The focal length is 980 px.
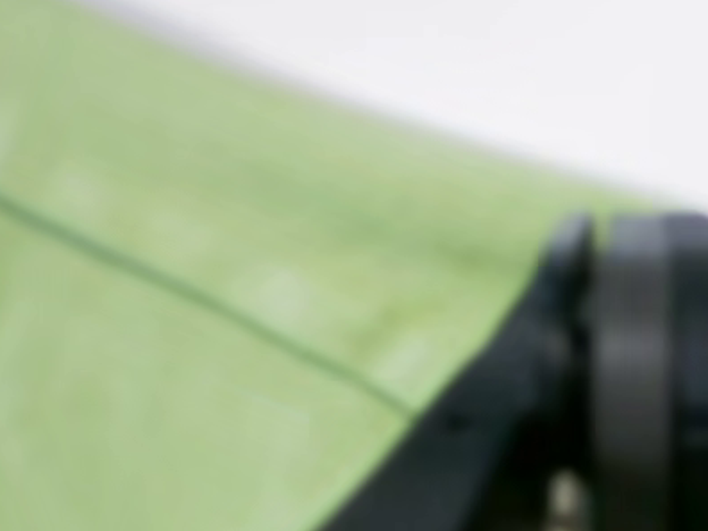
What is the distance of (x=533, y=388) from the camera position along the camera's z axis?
86 mm

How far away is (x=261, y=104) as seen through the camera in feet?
0.549

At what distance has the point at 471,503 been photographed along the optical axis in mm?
73

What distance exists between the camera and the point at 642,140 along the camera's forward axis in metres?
0.139

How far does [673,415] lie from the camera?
0.280 ft

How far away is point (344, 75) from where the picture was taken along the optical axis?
0.163 metres

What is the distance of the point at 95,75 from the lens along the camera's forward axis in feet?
0.585

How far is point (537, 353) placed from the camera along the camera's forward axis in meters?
0.089
